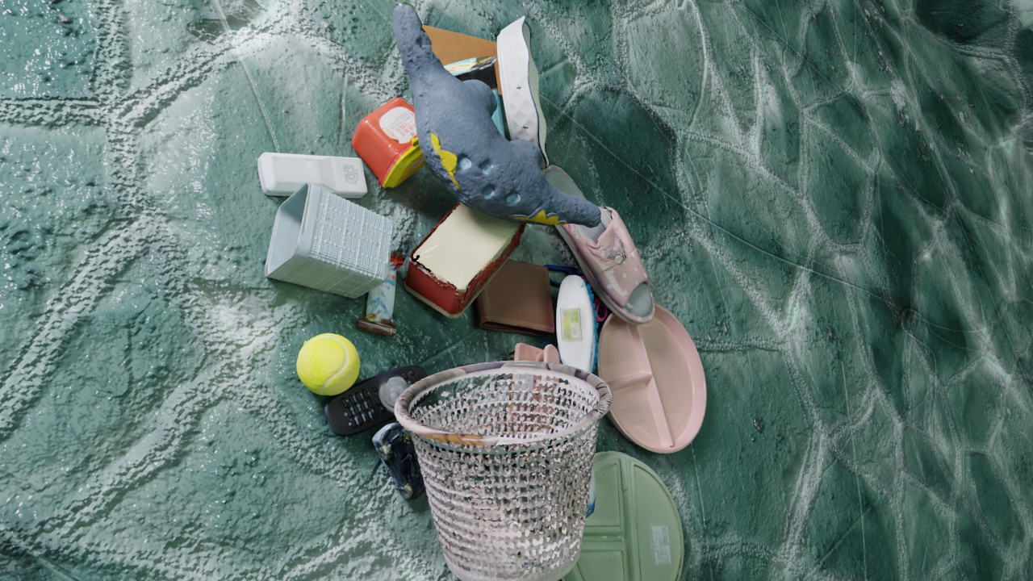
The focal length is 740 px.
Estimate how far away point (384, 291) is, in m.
0.860
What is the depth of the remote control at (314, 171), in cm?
86.5
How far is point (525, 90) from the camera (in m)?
1.002
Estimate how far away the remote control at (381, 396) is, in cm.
82.9
